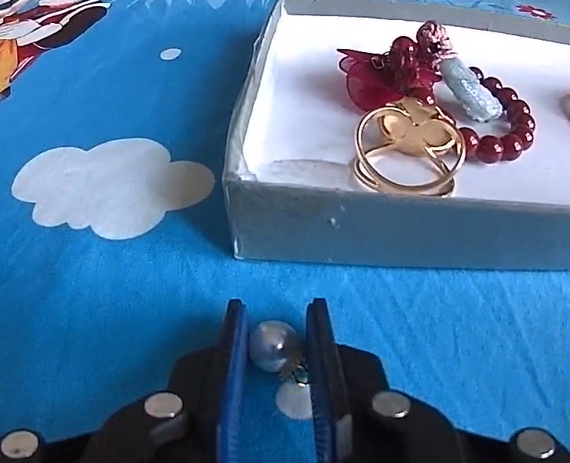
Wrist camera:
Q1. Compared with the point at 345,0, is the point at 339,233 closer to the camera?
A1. yep

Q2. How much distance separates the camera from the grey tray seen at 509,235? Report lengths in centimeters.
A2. 13.3 centimeters

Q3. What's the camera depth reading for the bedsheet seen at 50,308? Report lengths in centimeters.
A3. 13.7 centimeters

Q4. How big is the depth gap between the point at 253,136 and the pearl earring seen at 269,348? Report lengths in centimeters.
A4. 4.1 centimeters

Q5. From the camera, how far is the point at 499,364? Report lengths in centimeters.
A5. 12.4 centimeters

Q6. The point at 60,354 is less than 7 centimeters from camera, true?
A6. nope

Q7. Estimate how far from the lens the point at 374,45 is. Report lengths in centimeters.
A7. 24.8 centimeters

